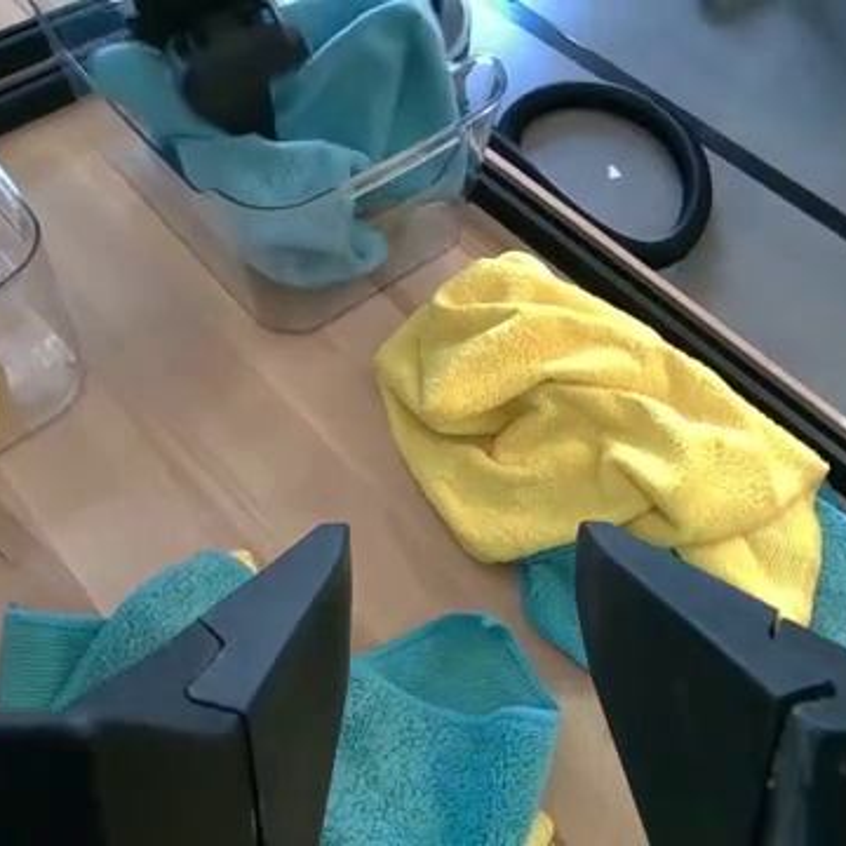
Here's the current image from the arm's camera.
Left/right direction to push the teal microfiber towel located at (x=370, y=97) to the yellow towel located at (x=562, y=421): right.
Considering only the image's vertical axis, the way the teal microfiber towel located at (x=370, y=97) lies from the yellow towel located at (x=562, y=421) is up.
